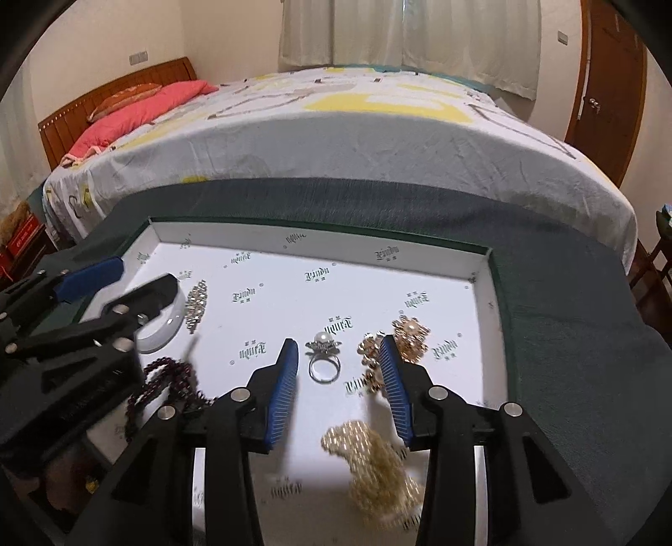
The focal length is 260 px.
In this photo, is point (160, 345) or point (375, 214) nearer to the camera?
point (160, 345)

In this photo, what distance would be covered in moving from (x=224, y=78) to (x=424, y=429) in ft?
7.24

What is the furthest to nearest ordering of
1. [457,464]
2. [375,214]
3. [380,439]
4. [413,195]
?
[413,195], [375,214], [380,439], [457,464]

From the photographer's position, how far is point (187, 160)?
370 mm

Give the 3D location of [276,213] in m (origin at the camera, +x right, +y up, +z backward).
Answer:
(-0.070, 0.076, -0.274)

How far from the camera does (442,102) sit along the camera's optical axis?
1.263 feet

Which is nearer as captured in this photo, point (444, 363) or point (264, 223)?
point (444, 363)

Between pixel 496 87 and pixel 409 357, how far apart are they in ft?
5.81

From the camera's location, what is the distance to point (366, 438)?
0.366 ft

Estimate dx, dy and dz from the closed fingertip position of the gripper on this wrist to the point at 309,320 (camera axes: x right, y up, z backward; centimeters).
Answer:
(-2.1, 1.0, -4.3)

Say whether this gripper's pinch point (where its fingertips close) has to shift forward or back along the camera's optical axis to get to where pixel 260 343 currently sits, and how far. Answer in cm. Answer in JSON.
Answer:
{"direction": "forward", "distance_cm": 3.3}

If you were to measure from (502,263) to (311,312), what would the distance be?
0.604ft

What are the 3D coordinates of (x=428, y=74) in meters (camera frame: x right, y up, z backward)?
(0.528, 1.228, -1.090)

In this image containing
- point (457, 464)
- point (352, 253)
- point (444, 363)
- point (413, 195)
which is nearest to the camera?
point (457, 464)

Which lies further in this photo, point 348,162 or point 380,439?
point 348,162

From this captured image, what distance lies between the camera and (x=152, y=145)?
1.228ft

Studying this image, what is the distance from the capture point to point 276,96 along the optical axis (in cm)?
50.6

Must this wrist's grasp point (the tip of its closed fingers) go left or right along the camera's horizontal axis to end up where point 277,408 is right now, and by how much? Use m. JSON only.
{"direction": "left", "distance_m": 0.022}

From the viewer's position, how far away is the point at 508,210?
0.27m

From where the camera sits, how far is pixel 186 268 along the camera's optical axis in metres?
0.21

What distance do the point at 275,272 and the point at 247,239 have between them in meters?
0.04

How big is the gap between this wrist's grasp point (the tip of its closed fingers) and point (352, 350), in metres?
0.03

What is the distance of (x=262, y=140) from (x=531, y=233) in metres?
0.39

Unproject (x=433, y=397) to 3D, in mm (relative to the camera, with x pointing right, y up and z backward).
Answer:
(31, -38, -75)

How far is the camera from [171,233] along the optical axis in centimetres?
22.7

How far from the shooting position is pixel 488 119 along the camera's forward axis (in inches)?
12.71

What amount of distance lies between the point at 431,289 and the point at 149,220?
0.28 meters
